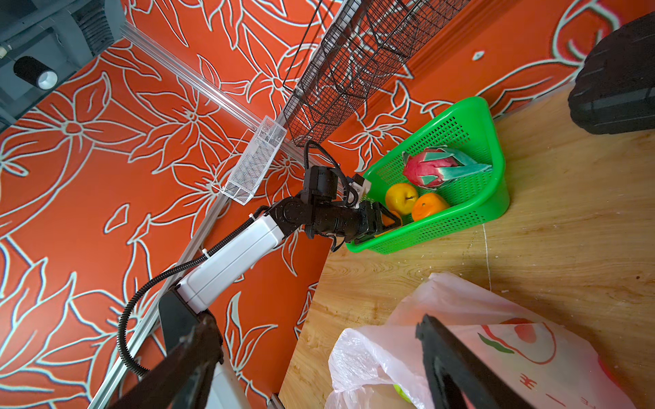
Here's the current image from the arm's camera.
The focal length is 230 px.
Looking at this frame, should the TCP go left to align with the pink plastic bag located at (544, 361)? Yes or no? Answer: No
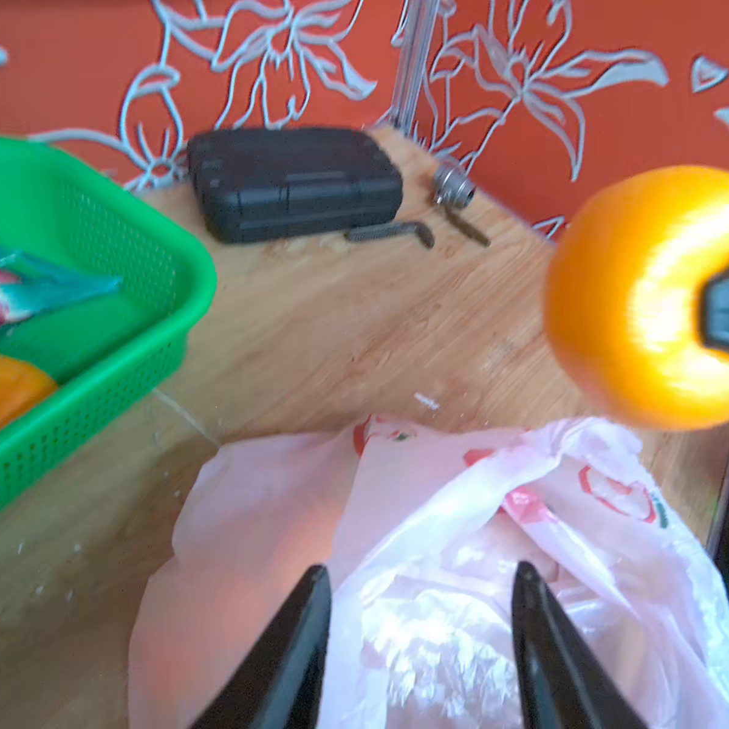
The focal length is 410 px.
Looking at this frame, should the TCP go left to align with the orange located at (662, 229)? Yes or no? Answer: No
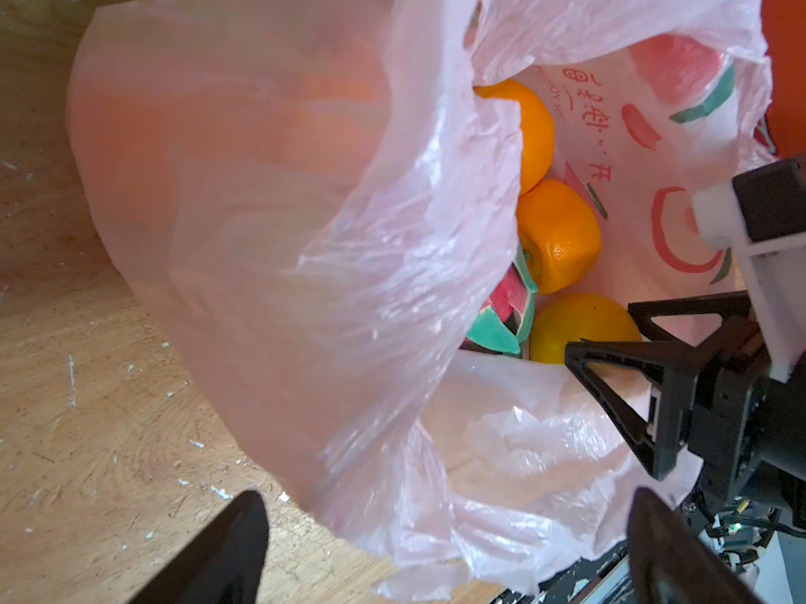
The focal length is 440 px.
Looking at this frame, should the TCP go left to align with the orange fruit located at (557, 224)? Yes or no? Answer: No
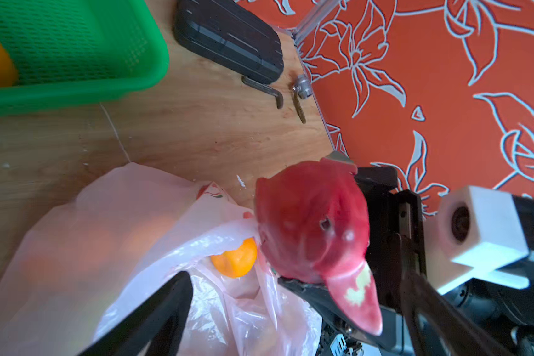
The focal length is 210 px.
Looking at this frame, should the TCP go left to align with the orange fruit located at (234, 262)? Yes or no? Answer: Yes
